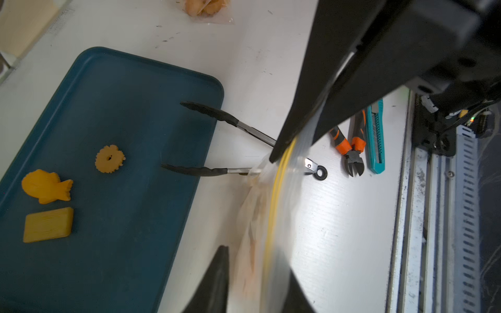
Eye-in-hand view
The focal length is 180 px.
1. Which edge of the image, right or left, should be trimmed inward to remove the orange fish-shaped cookie near (42, 185) while keeping the turquoise utility knife near (373, 133)?
1. left 2. right
1. left
2. With y measured upward from the image's bottom edge, which of the turquoise utility knife near (373, 133) or the orange fish-shaped cookie near (42, 185) comes first when sorting by y descending?
1. the orange fish-shaped cookie 2. the turquoise utility knife
2. the turquoise utility knife
3. After rotating the image a quarter turn to the left, would the turquoise utility knife near (373, 133) sit below or above the orange fish-shaped cookie near (42, 185)?
1. below 2. above
2. above
4. Sharing only one half of the picture, left or right, which half would mostly leave out the orange frilled round cookie near (110, 158)?
1. right 2. left
1. right
